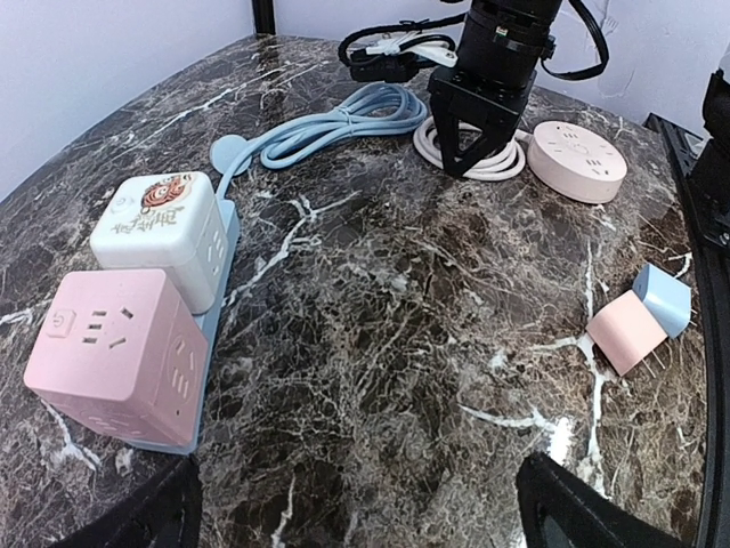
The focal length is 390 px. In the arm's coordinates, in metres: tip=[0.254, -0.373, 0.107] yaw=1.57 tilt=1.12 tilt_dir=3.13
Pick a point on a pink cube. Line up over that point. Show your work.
Pink cube: at (118, 360)
Spot straight below the gripper: (360, 514)
Error right in the picture ≈ -0.089 m
Error up in the picture ≈ 0.038 m
Picture right, in the arm's axes = (cos(yaw), sin(yaw)) = (cos(1.57), sin(1.57)) = (0.001, 1.000)
Picture up, in the arm's axes = (-sin(yaw), cos(yaw)) = (-1.000, 0.001)
Move = error right × picture right + error up × picture up = -0.089 × (0.001, 1.000) + 0.038 × (-1.000, 0.001) = (-0.038, -0.089) m
New position = tip + move = (0.254, -0.373) + (-0.038, -0.089) = (0.216, -0.462) m
Distance to move = √((-0.038)² + (-0.089)²) = 0.097 m
Lined up already (within 0.02 m)? 0.097 ≥ 0.02, so no
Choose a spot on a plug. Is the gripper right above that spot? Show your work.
Plug: at (161, 222)
Spot straight below the gripper: (360, 514)
Error right in the picture ≈ -0.092 m
Error up in the picture ≈ 0.109 m
Picture right, in the arm's axes = (cos(yaw), sin(yaw)) = (cos(1.57), sin(1.57)) = (0.001, 1.000)
Picture up, in the arm's axes = (-sin(yaw), cos(yaw)) = (-1.000, 0.001)
Move = error right × picture right + error up × picture up = -0.092 × (0.001, 1.000) + 0.109 × (-1.000, 0.001) = (-0.109, -0.092) m
New position = tip + move = (0.254, -0.373) + (-0.109, -0.092) = (0.145, -0.465) m
Distance to move = √((-0.109)² + (-0.092)²) = 0.143 m
Lined up (within 0.02 m)? 0.143 ≥ 0.02, so no
